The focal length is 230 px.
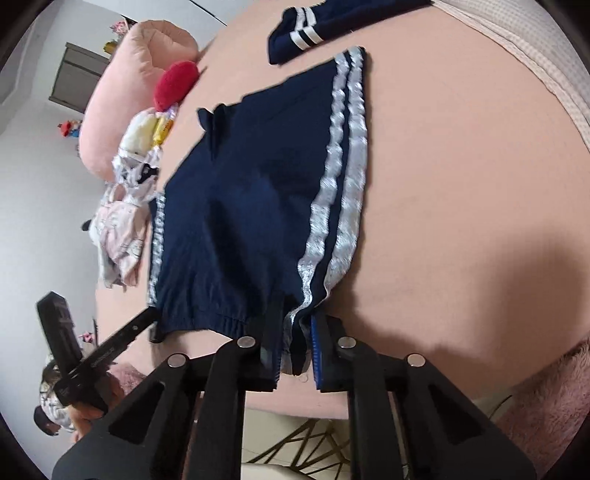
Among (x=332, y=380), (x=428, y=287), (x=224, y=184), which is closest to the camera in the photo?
(x=332, y=380)

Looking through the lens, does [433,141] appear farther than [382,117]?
No

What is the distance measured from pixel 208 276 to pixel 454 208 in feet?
0.629

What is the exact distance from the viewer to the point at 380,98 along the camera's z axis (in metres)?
0.140

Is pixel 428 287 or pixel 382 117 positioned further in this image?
pixel 382 117

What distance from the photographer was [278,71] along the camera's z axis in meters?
0.246

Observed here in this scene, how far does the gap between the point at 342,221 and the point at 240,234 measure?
0.279 feet

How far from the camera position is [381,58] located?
0.147 m

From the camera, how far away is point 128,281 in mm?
354

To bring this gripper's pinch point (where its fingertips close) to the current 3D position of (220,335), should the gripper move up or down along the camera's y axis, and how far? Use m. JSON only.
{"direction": "down", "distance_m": 0.048}

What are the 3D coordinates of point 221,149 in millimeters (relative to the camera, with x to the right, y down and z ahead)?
(-82, -104, 239)

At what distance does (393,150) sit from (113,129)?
3.727 ft

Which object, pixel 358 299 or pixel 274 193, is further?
pixel 274 193

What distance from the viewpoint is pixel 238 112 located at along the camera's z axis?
0.241 m

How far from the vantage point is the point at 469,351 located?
74 millimetres

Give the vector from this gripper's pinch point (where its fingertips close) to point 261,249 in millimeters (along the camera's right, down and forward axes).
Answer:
(-22, -30, 26)

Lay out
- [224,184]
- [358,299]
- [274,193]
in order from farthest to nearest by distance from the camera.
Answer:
[224,184]
[274,193]
[358,299]

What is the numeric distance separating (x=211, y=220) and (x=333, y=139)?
0.403 ft

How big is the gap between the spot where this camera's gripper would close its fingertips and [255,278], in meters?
0.036

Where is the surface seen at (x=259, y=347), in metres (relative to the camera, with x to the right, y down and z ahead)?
(-0.012, 0.040, 0.076)

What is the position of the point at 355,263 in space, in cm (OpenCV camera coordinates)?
(3.7, 1.4, 12.7)

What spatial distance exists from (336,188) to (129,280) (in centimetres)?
42.5

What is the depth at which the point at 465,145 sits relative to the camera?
0.096 metres

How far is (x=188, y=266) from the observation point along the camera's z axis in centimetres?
22.1

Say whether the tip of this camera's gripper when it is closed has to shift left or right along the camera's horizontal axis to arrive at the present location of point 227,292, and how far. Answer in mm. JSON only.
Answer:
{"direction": "left", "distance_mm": 48}

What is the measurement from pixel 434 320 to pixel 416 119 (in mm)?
124

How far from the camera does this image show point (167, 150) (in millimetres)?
460
